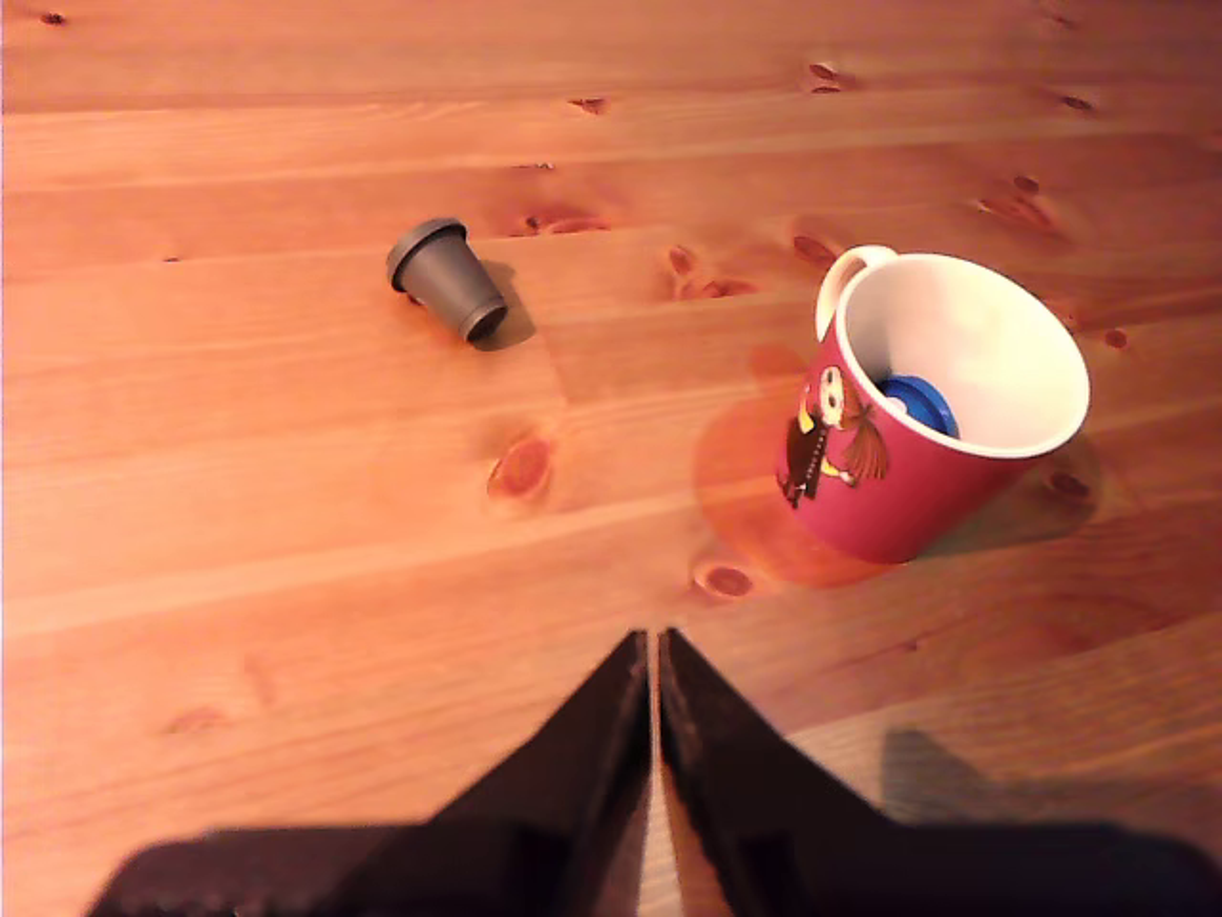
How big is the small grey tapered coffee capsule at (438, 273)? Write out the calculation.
Real span ≈ 4.5 cm
Opposite edges: (414, 229), (474, 340)
Apparent span = sqrt((474 - 414)^2 + (340 - 229)^2) = 126 px
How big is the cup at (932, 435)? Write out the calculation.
Real span ≈ 10.6 cm
Opposite edges: (902, 560), (973, 265)
Apparent span = sqrt((973 - 902)^2 + (560 - 265)^2) = 303 px
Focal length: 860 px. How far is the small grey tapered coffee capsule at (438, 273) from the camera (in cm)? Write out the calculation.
Distance = focal length * real span / apparent span = 860 * 4.5 / 126 = 30.7 cm
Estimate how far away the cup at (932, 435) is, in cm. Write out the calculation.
Distance = focal length * real span / apparent span = 860 * 10.6 / 303 = 30.1 cm
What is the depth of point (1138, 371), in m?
0.404
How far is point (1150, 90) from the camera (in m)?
0.553
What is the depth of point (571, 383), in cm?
34.1
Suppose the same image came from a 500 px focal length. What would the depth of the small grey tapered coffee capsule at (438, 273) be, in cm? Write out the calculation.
Distance = focal length * real span / apparent span = 500 * 4.5 / 126 = 17.9 cm
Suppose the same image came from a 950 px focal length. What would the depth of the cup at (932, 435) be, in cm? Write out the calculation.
Distance = focal length * real span / apparent span = 950 * 10.6 / 303 = 33.2 cm
